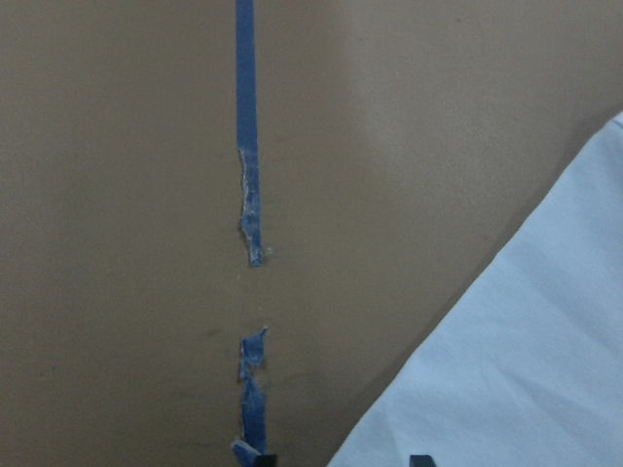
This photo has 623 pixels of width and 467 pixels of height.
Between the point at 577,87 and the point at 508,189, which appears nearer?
the point at 508,189

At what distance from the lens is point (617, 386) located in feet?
0.587

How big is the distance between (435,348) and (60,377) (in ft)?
0.483

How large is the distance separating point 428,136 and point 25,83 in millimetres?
206

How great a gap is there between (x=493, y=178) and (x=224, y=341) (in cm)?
14.5

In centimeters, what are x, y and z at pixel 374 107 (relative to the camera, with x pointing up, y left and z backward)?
(6.6, -3.2, -23.1)

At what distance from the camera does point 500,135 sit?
22.7cm

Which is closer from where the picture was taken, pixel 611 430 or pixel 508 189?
pixel 611 430

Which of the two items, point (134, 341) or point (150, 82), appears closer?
point (134, 341)

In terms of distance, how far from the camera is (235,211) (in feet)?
0.672

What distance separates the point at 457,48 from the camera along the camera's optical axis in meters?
0.249

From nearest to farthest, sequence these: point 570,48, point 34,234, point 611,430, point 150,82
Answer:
1. point 611,430
2. point 34,234
3. point 150,82
4. point 570,48

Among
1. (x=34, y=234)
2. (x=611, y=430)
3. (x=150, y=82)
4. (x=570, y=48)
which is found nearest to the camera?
(x=611, y=430)

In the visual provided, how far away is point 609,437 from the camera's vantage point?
6.75 inches

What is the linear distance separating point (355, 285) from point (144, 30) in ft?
0.592

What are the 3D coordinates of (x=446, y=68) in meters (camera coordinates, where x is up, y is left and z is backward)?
(0.090, -0.072, -0.243)

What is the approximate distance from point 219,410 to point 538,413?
0.402ft

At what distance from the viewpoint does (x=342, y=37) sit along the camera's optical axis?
249mm

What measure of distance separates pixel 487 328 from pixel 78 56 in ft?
0.791

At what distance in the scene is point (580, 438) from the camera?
0.561 feet

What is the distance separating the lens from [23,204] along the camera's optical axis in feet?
0.665

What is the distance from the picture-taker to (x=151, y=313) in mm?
185

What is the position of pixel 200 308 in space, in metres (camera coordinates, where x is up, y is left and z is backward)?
(-0.030, 0.046, -0.187)
